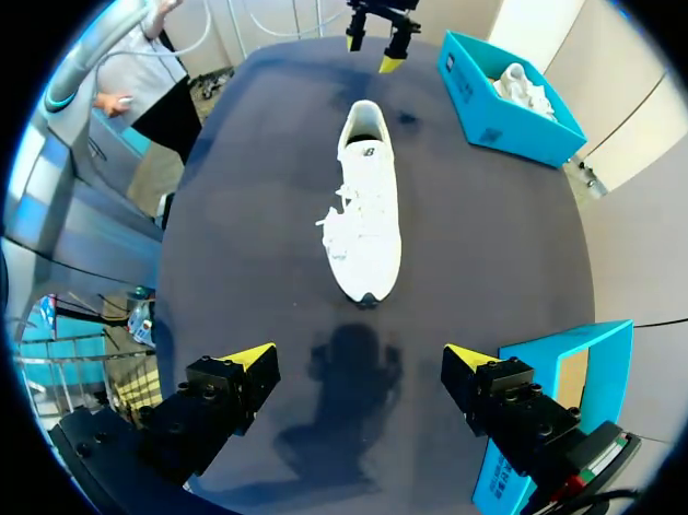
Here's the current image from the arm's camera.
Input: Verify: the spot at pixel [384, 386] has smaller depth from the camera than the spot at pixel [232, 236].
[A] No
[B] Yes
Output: [B] Yes
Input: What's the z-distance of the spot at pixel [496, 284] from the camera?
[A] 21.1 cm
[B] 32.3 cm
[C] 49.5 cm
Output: [B] 32.3 cm
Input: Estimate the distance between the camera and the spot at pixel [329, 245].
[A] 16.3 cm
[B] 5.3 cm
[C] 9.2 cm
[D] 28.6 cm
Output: [D] 28.6 cm
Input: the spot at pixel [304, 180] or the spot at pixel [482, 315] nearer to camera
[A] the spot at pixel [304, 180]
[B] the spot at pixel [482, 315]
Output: [B] the spot at pixel [482, 315]
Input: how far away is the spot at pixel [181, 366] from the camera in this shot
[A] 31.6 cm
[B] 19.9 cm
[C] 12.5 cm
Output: [A] 31.6 cm
